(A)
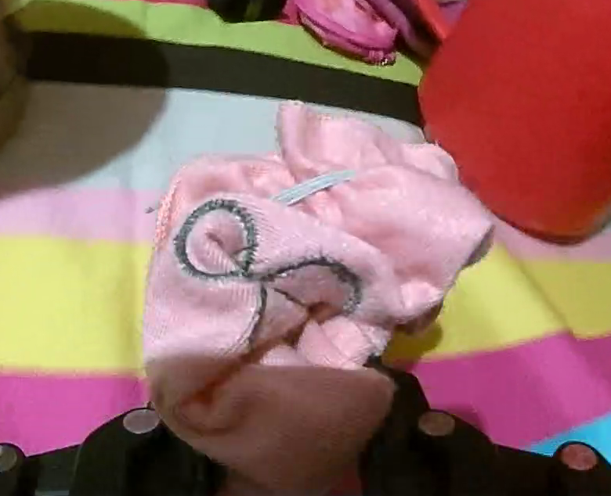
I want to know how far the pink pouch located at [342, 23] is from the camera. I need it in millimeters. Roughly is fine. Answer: 265
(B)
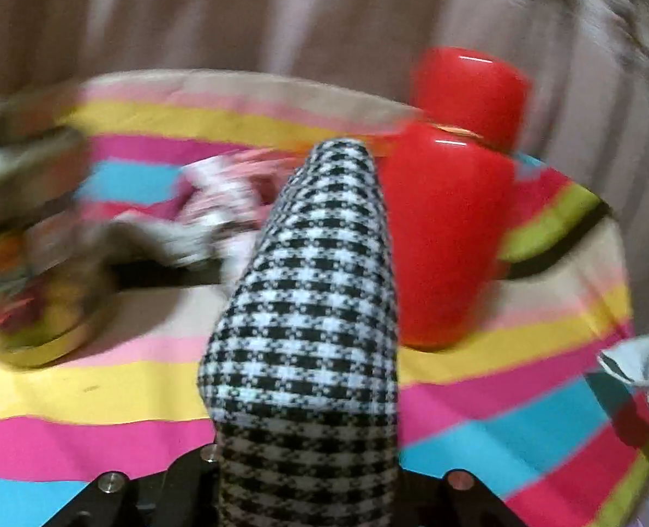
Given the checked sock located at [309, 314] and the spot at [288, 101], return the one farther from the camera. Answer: spot at [288, 101]
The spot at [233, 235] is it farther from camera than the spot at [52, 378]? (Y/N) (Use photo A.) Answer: N
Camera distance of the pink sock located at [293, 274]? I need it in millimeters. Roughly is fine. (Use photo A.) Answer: 76
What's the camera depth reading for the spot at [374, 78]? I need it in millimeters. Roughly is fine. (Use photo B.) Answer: 476
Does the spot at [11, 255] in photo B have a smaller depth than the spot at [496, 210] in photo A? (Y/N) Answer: Y
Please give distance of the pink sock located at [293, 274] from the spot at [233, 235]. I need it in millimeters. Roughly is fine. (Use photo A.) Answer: 11
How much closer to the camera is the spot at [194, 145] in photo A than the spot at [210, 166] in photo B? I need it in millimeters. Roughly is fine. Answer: 154
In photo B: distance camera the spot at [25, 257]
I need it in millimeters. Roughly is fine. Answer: 128
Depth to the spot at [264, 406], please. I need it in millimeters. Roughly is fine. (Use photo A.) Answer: 73
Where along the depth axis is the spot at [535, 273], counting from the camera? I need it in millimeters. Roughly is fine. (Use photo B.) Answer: 440
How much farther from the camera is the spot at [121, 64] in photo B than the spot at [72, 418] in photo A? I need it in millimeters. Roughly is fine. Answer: 212
